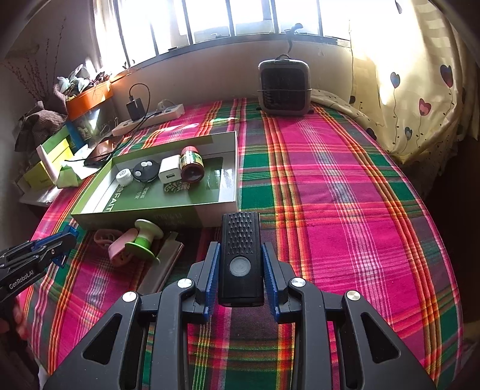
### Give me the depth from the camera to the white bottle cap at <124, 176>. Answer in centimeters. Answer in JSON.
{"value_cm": 25.2}

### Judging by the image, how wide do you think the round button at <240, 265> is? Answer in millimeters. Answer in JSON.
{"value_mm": 12}

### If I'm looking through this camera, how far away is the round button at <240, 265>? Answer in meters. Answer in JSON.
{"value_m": 0.100}

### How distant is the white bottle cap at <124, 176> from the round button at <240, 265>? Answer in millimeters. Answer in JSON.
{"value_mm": 251}

